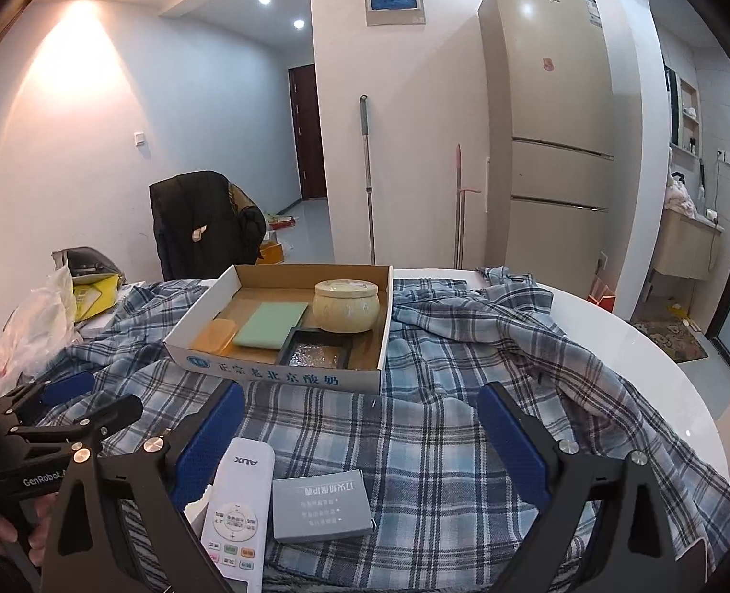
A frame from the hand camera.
Distance from camera: which is greater, the spot at pixel (561, 509) or the grey box at (321, 504)?
the grey box at (321, 504)

Which object lies further away from the lens, the white remote at (238, 512) or the spot at pixel (480, 129)?
the spot at pixel (480, 129)

For the log: distance between the grey box at (321, 504) and the white remote at (238, 512) (centimetres)?
5.5 centimetres

